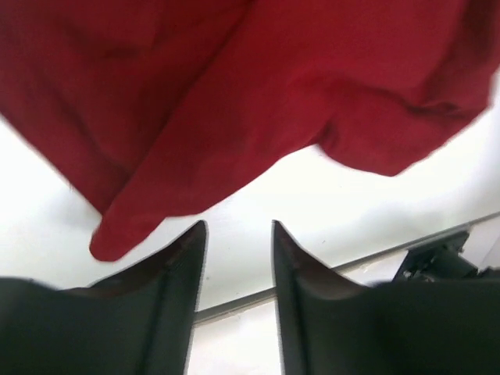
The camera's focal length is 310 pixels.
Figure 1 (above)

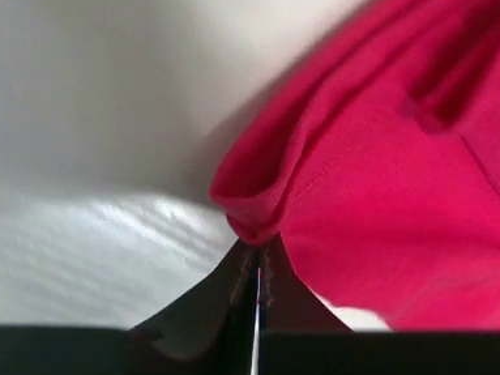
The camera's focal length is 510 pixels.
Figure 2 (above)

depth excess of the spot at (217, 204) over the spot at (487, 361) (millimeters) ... 117
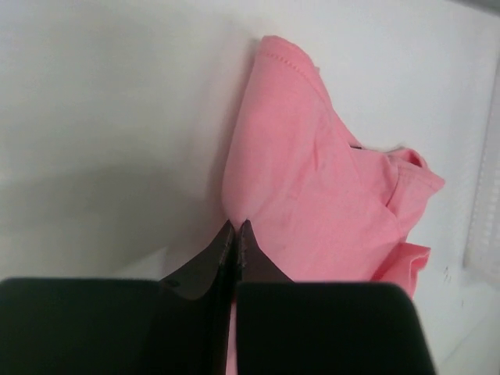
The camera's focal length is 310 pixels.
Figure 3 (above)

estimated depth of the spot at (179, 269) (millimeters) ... 88
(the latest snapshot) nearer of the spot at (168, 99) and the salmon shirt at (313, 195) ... spot at (168, 99)
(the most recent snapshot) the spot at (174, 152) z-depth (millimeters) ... 138
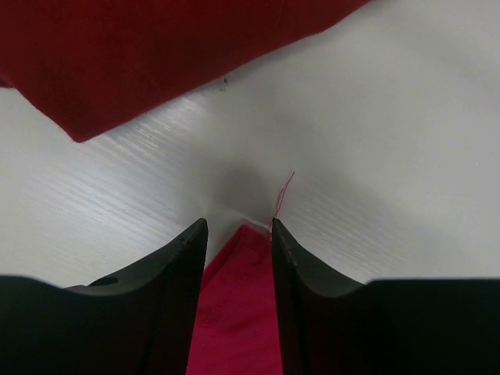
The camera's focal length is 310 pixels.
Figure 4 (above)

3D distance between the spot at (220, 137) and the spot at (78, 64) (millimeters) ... 63
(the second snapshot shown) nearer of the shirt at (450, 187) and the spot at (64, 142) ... spot at (64, 142)
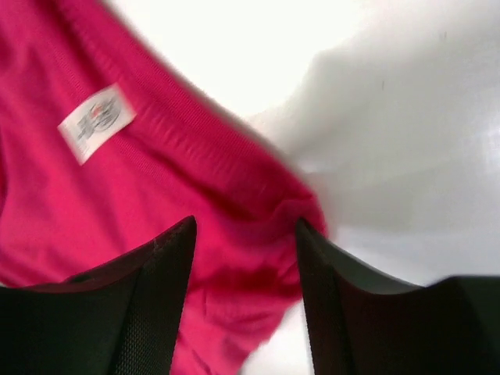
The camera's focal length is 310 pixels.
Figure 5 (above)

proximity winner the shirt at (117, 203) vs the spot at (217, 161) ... spot at (217, 161)
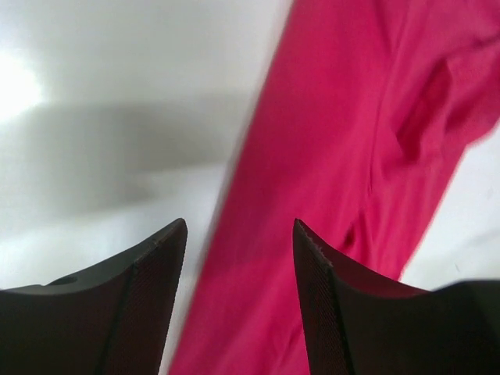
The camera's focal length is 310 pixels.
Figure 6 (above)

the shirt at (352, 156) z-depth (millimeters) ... 211
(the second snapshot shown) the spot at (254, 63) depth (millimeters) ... 126
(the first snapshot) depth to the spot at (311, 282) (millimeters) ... 76
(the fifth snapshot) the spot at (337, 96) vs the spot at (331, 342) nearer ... spot at (331, 342)
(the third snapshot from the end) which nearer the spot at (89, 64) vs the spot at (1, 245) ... spot at (89, 64)
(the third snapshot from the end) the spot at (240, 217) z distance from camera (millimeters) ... 153
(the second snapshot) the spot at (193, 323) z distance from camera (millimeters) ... 82
